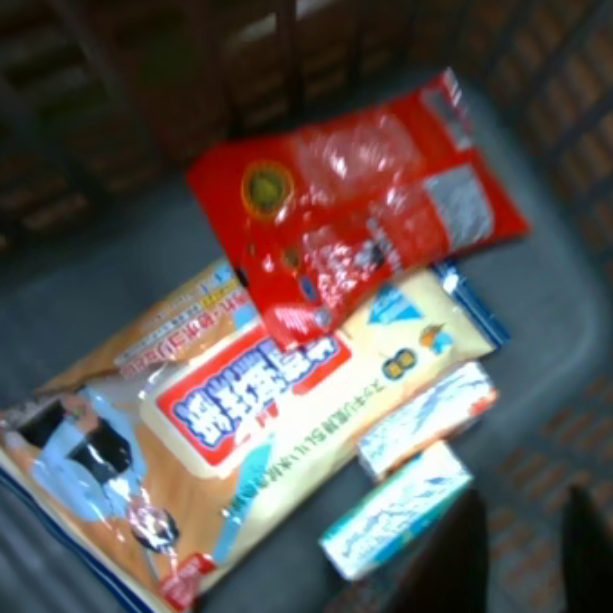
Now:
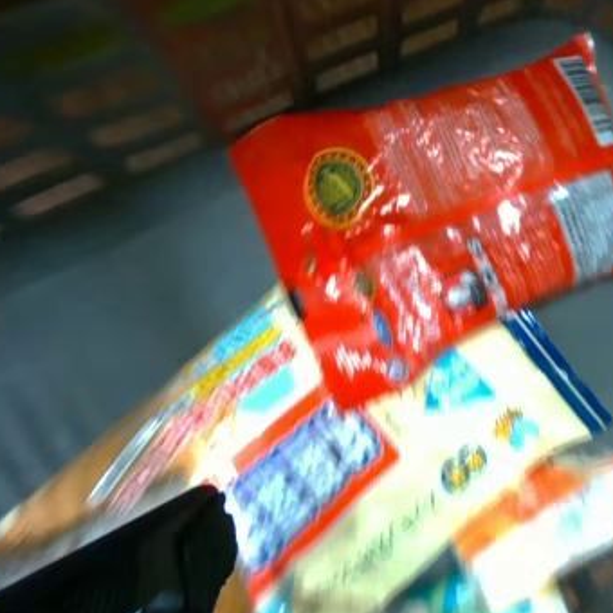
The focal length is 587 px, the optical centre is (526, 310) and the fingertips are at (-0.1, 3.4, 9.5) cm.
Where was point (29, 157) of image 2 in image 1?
[37, 180]
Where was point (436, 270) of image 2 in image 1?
[344, 242]
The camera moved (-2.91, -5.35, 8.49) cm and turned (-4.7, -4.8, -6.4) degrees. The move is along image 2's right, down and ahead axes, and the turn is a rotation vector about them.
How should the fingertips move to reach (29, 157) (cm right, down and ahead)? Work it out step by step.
Same point in image 1: (37, 180)
Lens distortion: small
Corrected for the turn = (37, 180) rotated by (4.7, 4.8, 6.4) degrees = (123, 89)
Disparity in x = 123 - 29 = 94 px
Pixels from centre = 123 - 526 = -403 px
Depth = (focal length * move right - pixels from centre * move ahead) / disparity = (587 * (-2.91) - (-403) * 8.49) / 94 = (-1708.17 - (-3421.47)) / 94 = 1713.3 / 94 = 18.2 cm
Right of the camera ~ -15.6 cm
Down from the camera ~ -4.8 cm
Offset = (right, down, depth) - fingertips = (-15.6, -4.8, 18.2) - (-0.1, 3.4, 9.5) = (-15.5, -8.2, 8.7) cm
Between the fingers? no
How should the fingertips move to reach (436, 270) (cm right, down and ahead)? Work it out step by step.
Same point in image 1: (344, 242)
Lens distortion: small
Corrected for the turn = (344, 242) rotated by (4.7, 4.8, 6.4) degrees = (406, 178)
Disparity in y = 178 - 270 = -92 px
Pixels from centre = 178 - 310 = -132 px
Depth = (focal length * move down - pixels from centre * move ahead) / disparity = (587 * (-5.35) - (-132) * 8.49) / (-92) = (-3140.45 - (-1120.68)) / (-92) = -2019.77 / (-92) = 22.0 cm
Right of the camera = (x - centre x) * depth / focal length = (436 - 526) * 22.0 / 587 = -3.4 cm
Down from the camera = (y - centre y) * depth / focal length = (270 - 310) * 22.0 / 587 = -1.5 cm
Offset = (right, down, depth) - fingertips = (-3.4, -1.5, 22.0) - (-0.1, 3.4, 9.5) = (-3.3, -4.9, 12.5) cm
Between the fingers? no
